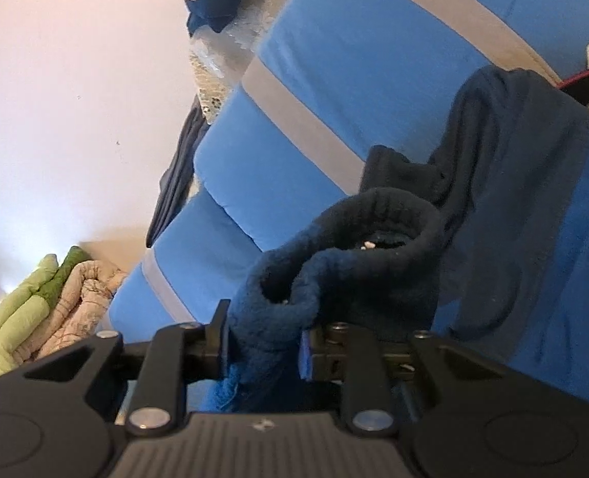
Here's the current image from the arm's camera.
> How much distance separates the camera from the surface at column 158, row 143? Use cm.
85.5 cm.
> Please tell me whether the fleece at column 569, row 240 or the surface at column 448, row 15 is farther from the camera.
The surface at column 448, row 15.
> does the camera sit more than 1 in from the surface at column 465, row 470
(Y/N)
Y.
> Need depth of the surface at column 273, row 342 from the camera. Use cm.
10.6 cm.
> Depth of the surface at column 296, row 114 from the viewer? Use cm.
42.5 cm.
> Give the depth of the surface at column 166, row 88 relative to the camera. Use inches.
30.2 in.
